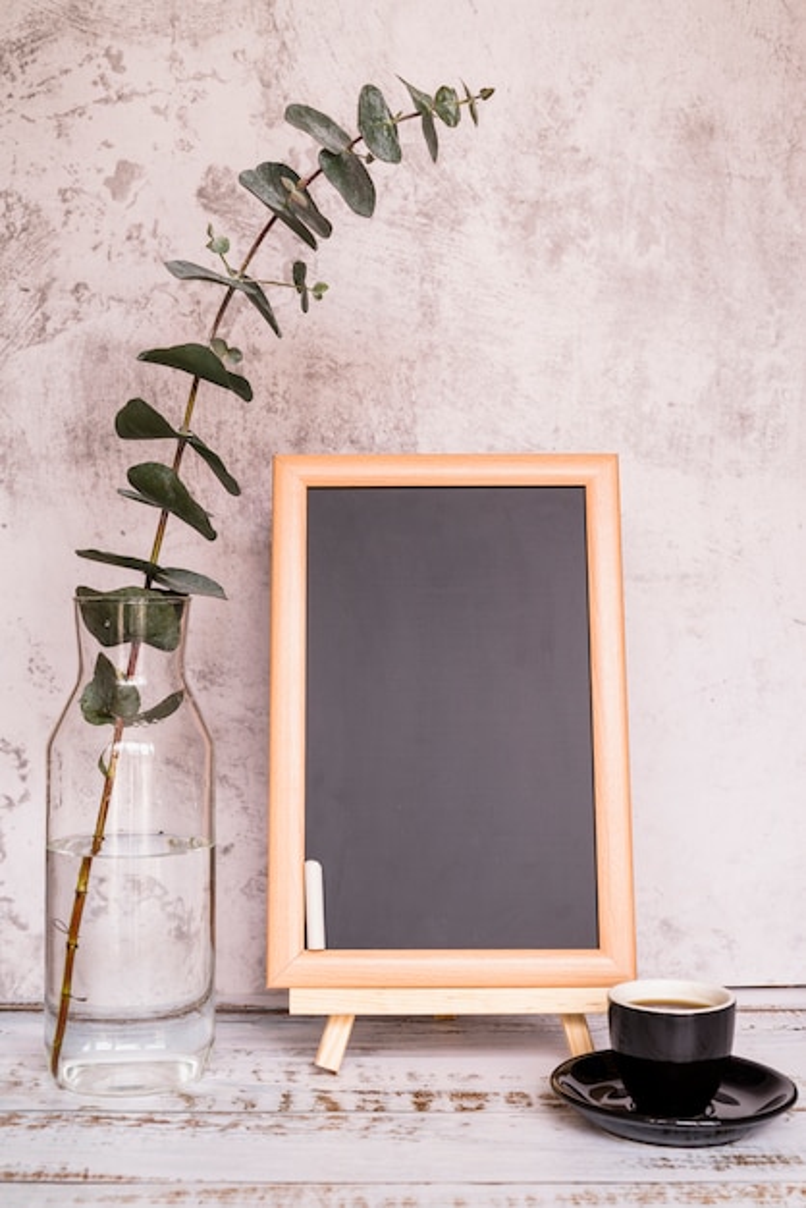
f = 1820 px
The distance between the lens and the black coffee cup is 34.3 in.
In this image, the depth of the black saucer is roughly 33.9 in.
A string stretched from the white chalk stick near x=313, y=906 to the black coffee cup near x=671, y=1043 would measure 8.2 in.
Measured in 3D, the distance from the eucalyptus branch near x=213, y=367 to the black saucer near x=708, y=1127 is 18.0 in.
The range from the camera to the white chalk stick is 38.3 in.
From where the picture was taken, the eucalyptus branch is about 37.9 in away.
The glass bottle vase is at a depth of 38.6 in.
